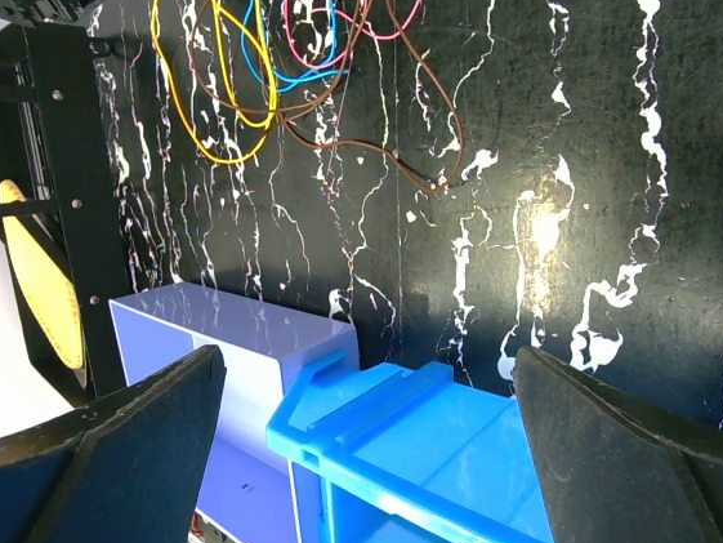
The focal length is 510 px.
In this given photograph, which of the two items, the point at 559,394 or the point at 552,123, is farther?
the point at 552,123

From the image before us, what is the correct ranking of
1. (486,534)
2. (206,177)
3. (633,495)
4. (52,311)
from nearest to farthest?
(633,495) < (486,534) < (206,177) < (52,311)

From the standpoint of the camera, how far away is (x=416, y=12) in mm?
263

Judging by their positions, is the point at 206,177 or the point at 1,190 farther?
the point at 1,190

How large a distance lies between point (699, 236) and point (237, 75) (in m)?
0.31

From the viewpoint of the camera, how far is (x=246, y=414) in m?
0.46

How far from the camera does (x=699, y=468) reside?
0.205 feet

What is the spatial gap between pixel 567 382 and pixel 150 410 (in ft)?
0.28

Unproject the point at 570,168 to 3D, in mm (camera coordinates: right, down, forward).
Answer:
(95, -47, 228)

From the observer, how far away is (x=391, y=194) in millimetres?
299

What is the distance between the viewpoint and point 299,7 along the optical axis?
1.034 ft

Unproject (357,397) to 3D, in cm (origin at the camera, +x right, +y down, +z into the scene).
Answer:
(-0.2, 6.4, 25.6)

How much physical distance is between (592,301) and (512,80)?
11.0 cm

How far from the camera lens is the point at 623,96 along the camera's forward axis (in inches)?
8.18

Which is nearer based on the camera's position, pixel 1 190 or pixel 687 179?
pixel 687 179

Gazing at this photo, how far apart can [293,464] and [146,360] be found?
0.22 m

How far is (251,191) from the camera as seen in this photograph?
38.7 centimetres

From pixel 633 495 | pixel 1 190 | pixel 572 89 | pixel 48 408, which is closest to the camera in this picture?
pixel 633 495

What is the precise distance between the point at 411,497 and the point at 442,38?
215mm

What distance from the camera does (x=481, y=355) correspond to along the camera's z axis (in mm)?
282

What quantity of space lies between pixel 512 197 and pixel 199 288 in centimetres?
30.4

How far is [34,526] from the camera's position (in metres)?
0.07

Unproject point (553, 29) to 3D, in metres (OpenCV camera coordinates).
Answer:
(0.084, -0.106, 0.220)
